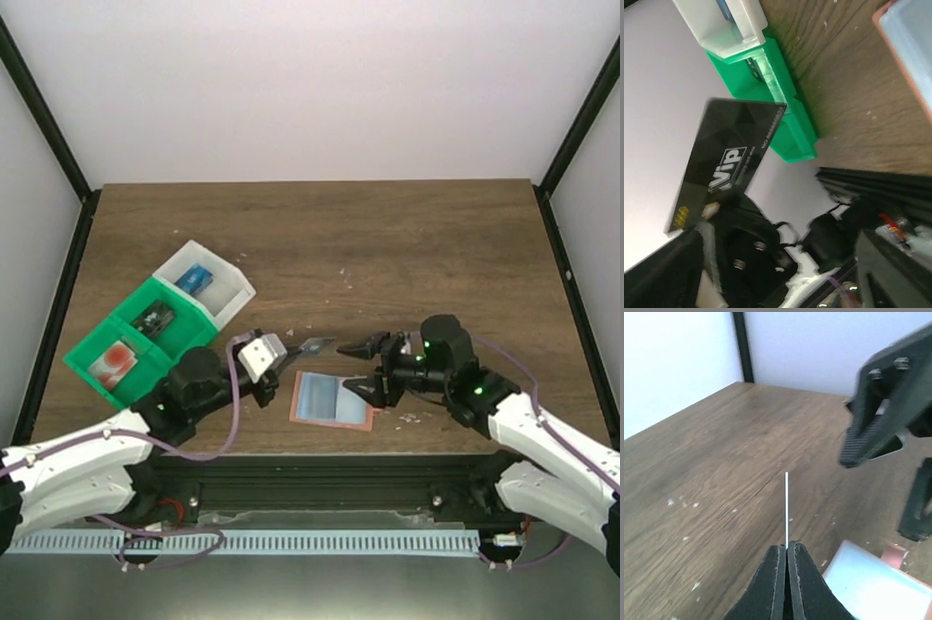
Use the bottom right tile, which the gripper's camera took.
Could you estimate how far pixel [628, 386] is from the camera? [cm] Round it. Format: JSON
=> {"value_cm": 57}
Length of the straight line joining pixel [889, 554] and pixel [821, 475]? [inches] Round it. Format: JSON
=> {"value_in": 7}
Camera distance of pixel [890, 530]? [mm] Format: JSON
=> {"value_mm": 312}
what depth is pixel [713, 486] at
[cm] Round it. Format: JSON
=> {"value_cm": 42}
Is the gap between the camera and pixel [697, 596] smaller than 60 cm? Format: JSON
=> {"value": true}
